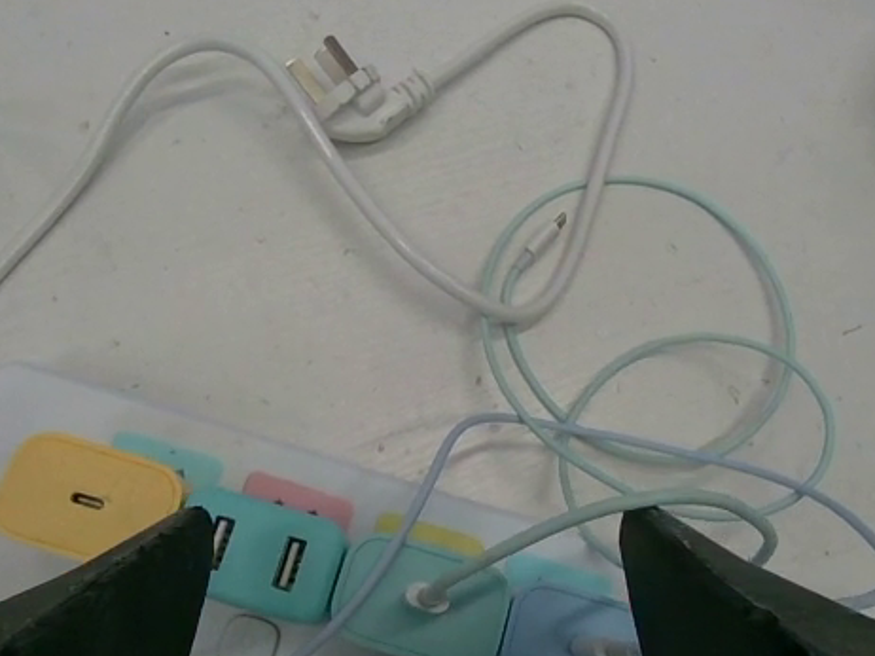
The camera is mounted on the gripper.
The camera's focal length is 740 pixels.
Swiping on a touchscreen showing this image from the yellow plug at (74, 497) straight over to the teal plug at (277, 564), would the swipe go left or right?
1) left
2) right
Answer: 2
If you rotated the image a half turn, which side of the yellow plug at (74, 497) would the teal plug at (277, 564) be on, left or right?
1) right
2) left
Answer: 2
